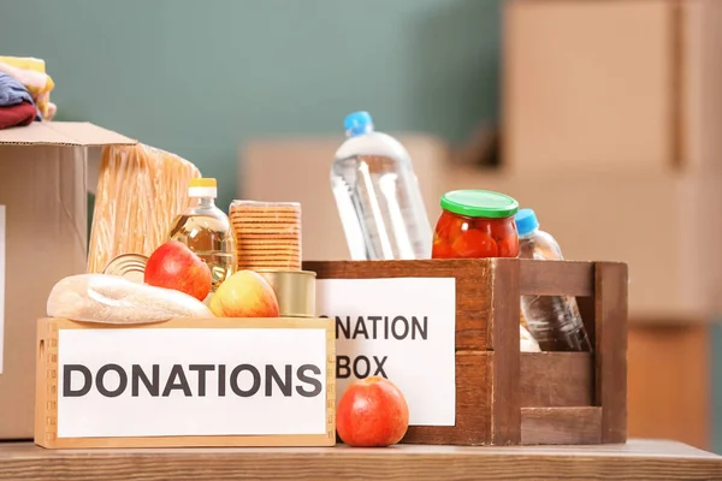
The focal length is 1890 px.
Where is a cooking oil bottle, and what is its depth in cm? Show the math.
Position in the image: (207, 231)
Endpoints: (191, 179), (222, 281)
Span in the image = √((222 - 191)² + (281 - 179)²) = 107 px
True span ≈ 11.2 cm
Distance from the camera = focal length · true span / span in the image = 1890 · 11.2 / 107 = 197.8 cm
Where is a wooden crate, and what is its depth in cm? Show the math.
Position in the image: (525, 376)
Endpoints: (306, 263), (626, 405)
Span in the image = √((626 - 306)² + (405 - 263)²) = 350 px
True span ≈ 36.9 cm
Distance from the camera = focal length · true span / span in the image = 1890 · 36.9 / 350 = 199.3 cm
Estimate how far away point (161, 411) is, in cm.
188.4
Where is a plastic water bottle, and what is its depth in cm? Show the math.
Position in the image: (378, 195)
Endpoints: (351, 113), (400, 259)
Span in the image = √((400 - 351)² + (259 - 113)²) = 154 px
True span ≈ 18.0 cm
Distance from the camera = focal length · true span / span in the image = 1890 · 18.0 / 154 = 220.9 cm
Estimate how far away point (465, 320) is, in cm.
196.6
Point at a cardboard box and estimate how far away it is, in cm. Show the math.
Position in the image: (313, 182)
Endpoints: (238, 186), (443, 177)
Span in the image = √((443 - 238)² + (186 - 177)²) = 205 px
True span ≈ 43.4 cm
Distance from the camera = focal length · true span / span in the image = 1890 · 43.4 / 205 = 400.1 cm
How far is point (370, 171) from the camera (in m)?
2.247
